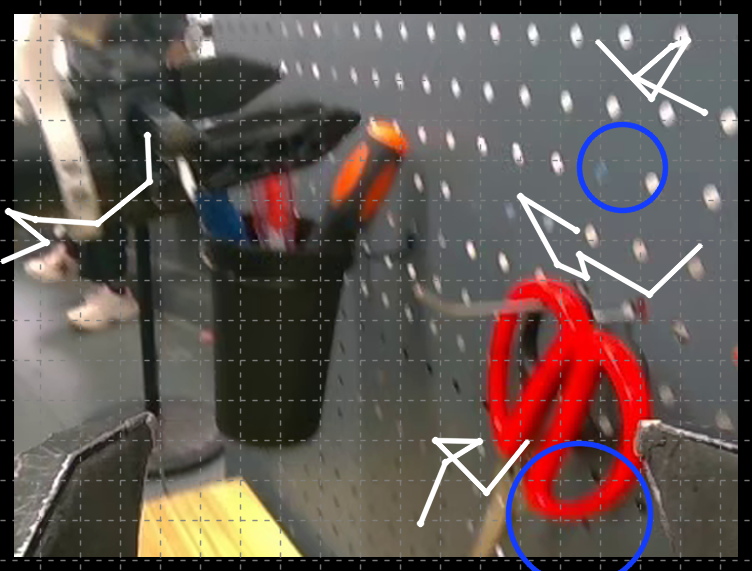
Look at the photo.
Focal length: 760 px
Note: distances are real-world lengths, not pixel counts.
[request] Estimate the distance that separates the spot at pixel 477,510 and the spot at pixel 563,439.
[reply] 4.3 inches
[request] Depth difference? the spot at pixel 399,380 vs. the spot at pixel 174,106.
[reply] 2.8 inches
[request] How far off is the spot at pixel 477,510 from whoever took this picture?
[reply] 14.6 inches
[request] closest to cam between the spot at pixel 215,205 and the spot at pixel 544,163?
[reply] the spot at pixel 544,163
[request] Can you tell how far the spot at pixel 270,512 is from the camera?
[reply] 24.9 inches
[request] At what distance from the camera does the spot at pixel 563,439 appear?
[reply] 11.0 inches
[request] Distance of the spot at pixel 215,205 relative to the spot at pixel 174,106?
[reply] 1.9 inches
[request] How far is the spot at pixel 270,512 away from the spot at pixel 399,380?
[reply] 10.8 inches
